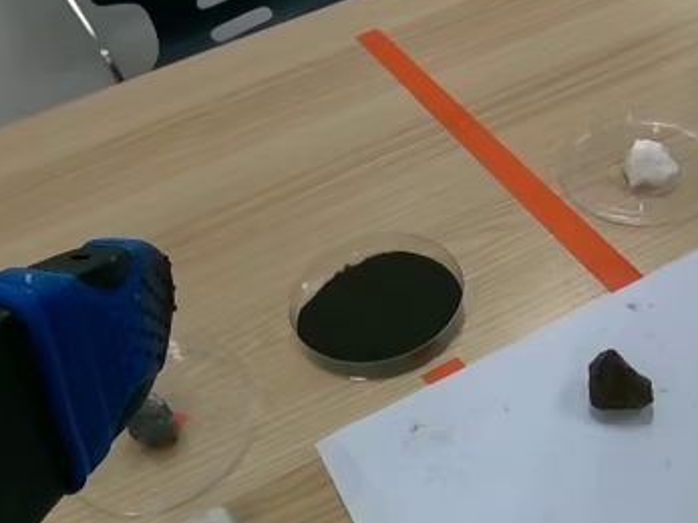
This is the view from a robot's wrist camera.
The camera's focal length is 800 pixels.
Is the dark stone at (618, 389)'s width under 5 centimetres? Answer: yes
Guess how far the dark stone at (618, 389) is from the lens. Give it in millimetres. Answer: 326
